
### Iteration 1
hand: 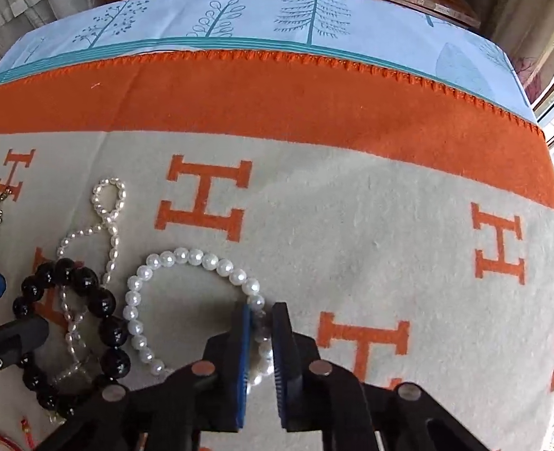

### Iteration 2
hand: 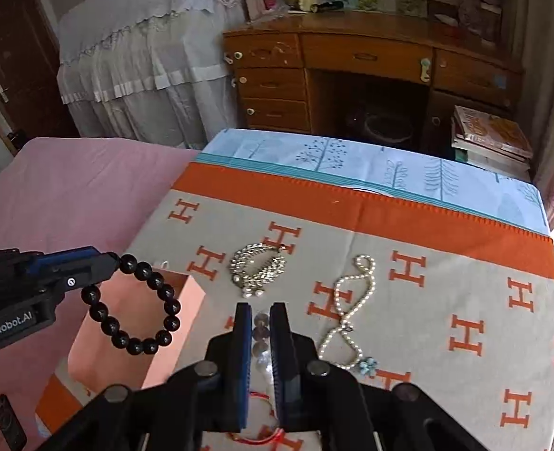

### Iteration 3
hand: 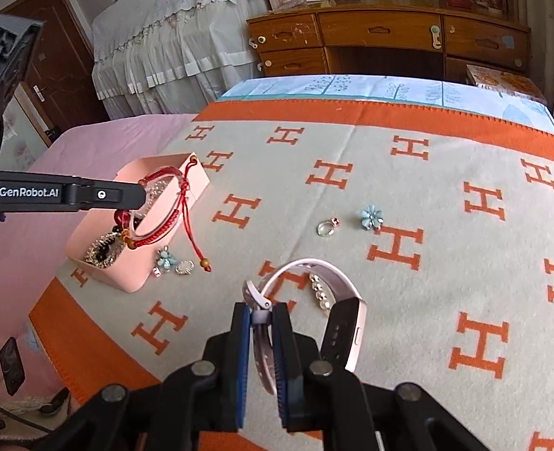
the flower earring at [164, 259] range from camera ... 11.2in
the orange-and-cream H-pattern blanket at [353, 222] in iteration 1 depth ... 5.5in
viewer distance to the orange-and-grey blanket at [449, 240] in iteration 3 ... 8.8in
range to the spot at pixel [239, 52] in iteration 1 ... 7.0in
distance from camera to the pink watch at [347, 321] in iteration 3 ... 4.9in
